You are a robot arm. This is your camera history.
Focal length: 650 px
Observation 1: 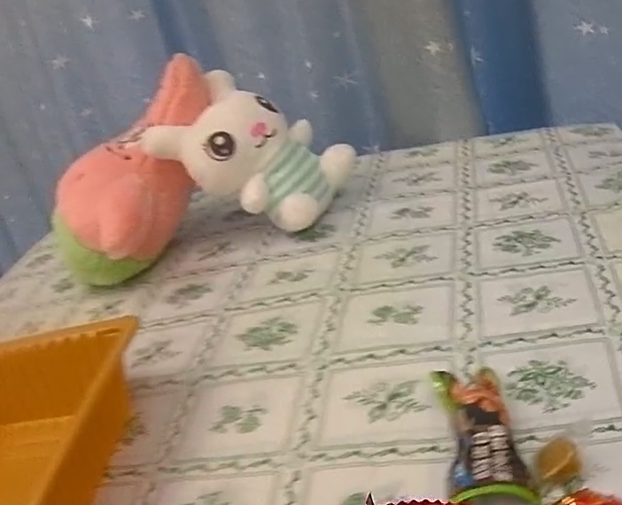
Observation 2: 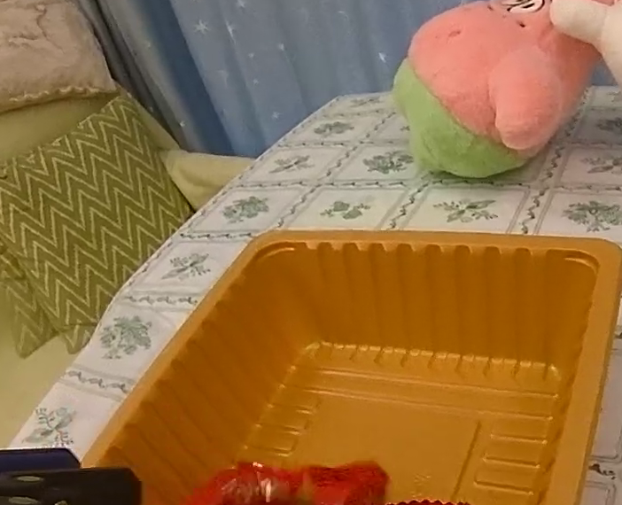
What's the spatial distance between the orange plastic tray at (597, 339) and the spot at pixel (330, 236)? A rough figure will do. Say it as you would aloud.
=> one hundred seventy-three millimetres
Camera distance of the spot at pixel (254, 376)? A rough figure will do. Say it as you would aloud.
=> three hundred seventy millimetres
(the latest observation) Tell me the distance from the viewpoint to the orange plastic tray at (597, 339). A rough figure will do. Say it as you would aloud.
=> two hundred fifty-three millimetres
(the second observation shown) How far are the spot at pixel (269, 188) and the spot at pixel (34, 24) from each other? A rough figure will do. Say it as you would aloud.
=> nine hundred ninety millimetres
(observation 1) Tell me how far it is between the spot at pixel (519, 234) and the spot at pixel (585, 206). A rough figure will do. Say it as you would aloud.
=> seventy-three millimetres
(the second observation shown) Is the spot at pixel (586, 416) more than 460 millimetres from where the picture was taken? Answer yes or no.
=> no
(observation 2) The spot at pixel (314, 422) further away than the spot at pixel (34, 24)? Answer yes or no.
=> no
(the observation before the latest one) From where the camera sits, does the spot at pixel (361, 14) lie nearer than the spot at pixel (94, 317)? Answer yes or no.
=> no
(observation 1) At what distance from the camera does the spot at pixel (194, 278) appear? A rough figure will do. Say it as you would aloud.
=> six hundred forty-seven millimetres
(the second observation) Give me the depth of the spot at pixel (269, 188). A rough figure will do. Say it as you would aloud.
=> six hundred twenty-nine millimetres
